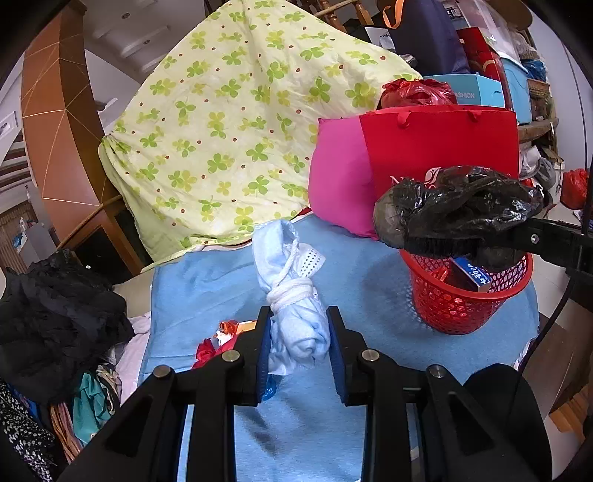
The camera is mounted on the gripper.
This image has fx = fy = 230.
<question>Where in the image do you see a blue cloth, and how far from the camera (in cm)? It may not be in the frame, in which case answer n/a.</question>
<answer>(371, 282), 46.3 cm</answer>
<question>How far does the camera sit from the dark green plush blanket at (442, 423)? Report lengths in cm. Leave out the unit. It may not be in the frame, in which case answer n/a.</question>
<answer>n/a</answer>
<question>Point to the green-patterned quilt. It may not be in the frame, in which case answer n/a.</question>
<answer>(237, 126)</answer>
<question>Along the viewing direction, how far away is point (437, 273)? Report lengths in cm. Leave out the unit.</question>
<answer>34.5</answer>
